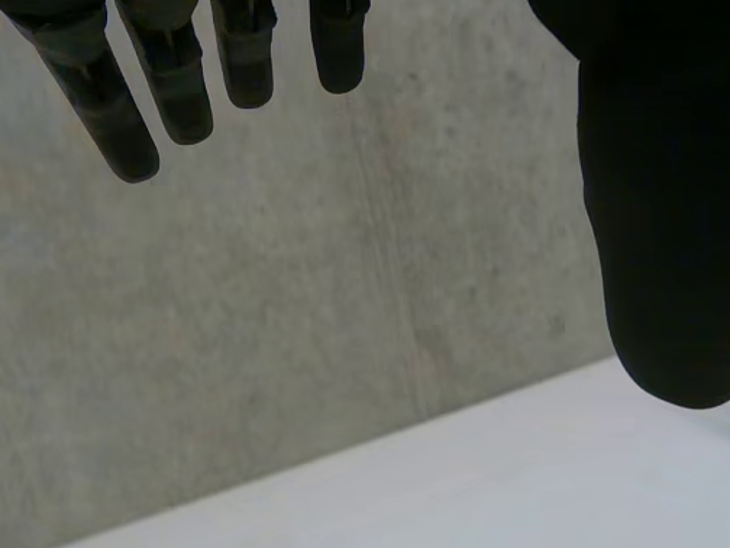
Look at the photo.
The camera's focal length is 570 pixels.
> What is the distance between pixel (478, 402) and pixel (396, 235), measured point to point, in millimeters?
around 254mm
> How far does the camera sit from pixel (478, 402), in millimeters?
around 759mm
> What's the depth to pixel (277, 229), in millimeters?
around 664mm
> Report the point-to-point distance between pixel (216, 447) and pixel (0, 260). Report lengths in millimeters.
around 315mm
> I need the actual distance from pixel (277, 229) to pixel (29, 128), not the on-screen one. Report lengths in millimeters.
around 274mm
> Depth of pixel (216, 447) from the viewer, in millimeters?
around 675mm
> Report the depth value at pixel (396, 235). Report lengths in millimeters.
around 703mm
